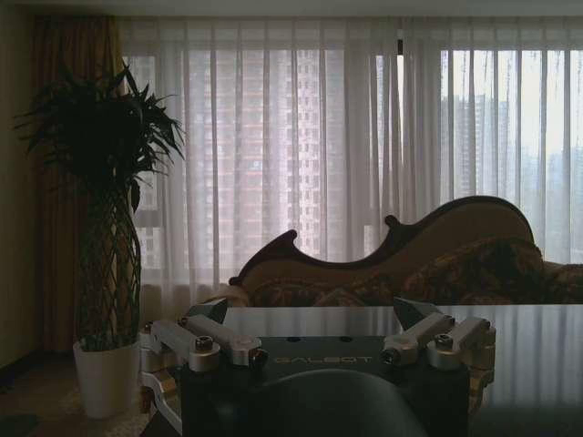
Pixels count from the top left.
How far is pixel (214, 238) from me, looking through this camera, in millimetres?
2512mm
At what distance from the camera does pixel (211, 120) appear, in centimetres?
249.5cm
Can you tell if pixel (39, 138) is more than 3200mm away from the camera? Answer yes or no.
no
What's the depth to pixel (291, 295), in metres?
1.690m
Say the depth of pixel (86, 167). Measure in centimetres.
174.3cm
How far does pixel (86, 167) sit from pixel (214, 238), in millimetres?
970mm
